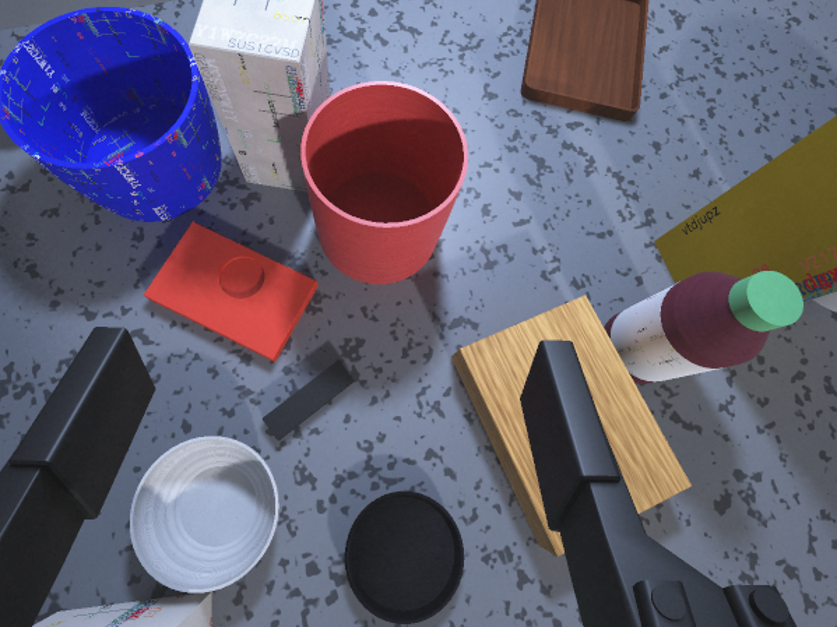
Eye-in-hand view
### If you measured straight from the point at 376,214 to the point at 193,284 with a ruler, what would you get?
about 148 millimeters

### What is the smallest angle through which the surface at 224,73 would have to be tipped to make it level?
about 90 deg

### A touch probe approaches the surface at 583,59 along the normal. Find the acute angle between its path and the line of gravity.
about 0 deg

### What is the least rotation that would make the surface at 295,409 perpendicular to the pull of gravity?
about 0 deg

